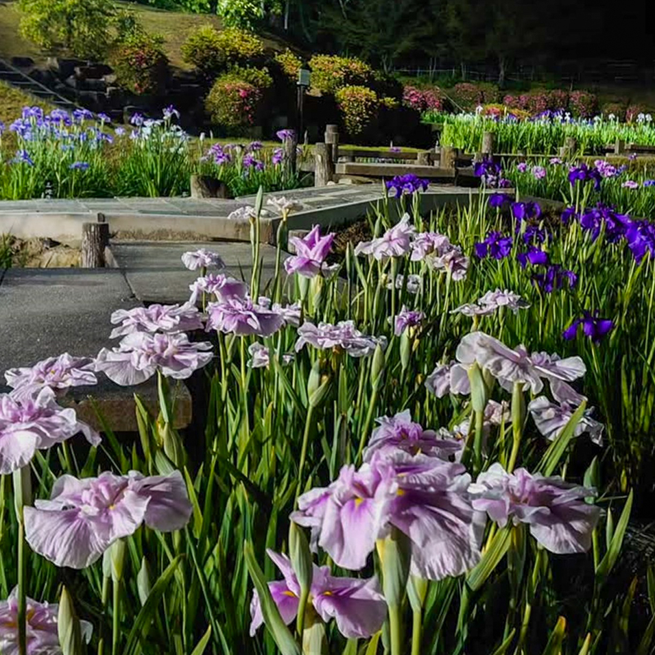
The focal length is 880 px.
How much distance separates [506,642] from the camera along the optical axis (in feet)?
2.76

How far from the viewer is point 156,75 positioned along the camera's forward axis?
1588cm

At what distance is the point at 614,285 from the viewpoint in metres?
3.05

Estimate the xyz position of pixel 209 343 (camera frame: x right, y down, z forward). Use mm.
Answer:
(-156, 22, 1160)

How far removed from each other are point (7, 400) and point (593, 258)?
2.95 meters

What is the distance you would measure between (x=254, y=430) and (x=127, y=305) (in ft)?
4.64

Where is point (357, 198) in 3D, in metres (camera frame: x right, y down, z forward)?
(0.21, -0.89, 6.07)

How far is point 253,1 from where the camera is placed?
958 inches

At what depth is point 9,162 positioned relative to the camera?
7.02 meters

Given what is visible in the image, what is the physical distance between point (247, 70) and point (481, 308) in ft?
52.3

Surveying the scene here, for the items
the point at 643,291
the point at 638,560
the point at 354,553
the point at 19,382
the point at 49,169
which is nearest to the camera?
the point at 354,553

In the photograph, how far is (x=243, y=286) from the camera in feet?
4.86

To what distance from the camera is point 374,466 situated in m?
0.57

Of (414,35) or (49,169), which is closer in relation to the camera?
(49,169)

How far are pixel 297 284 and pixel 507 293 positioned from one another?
22.1 inches

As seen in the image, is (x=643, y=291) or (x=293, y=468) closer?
(x=293, y=468)

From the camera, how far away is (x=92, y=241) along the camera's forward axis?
4078mm

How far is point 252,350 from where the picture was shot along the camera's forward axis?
1.66 metres

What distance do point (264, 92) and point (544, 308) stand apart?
1462 cm

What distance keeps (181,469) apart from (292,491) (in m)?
0.19

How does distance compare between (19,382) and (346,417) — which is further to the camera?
(346,417)

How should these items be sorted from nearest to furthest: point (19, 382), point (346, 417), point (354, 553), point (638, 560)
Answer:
point (354, 553) < point (19, 382) < point (346, 417) < point (638, 560)

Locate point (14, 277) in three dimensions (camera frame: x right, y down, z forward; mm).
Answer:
(-1140, -182, 3188)
